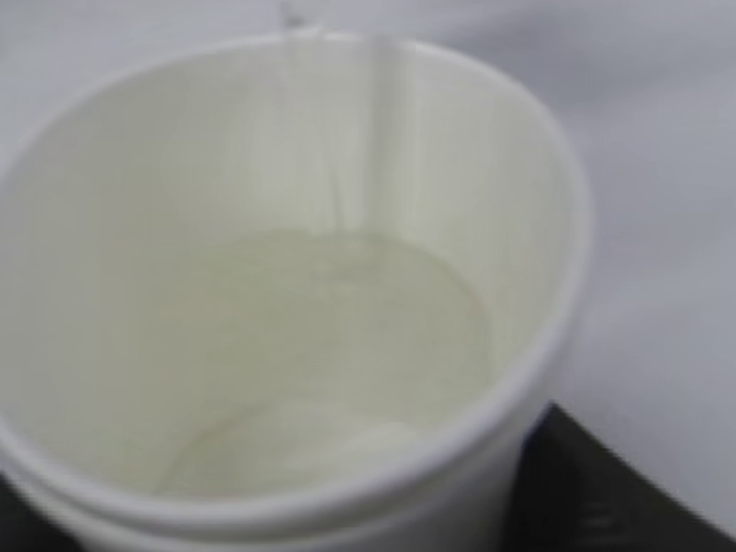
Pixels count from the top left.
the spot at pixel (602,298) camera depth:
0.241 m
range to the spot at pixel (22,58):
0.342 m
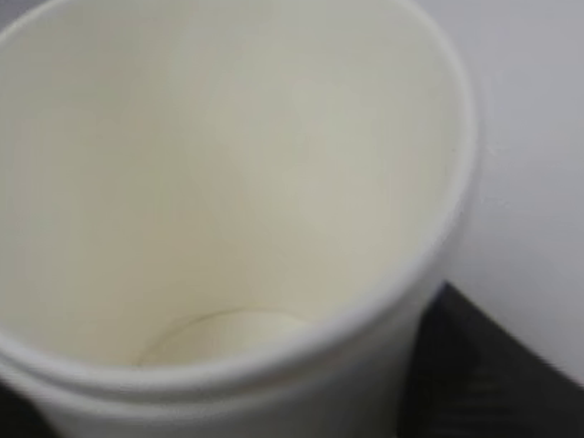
the spot at pixel (182,138) camera depth:
0.130 m
range to the spot at pixel (478,266):
0.198 m
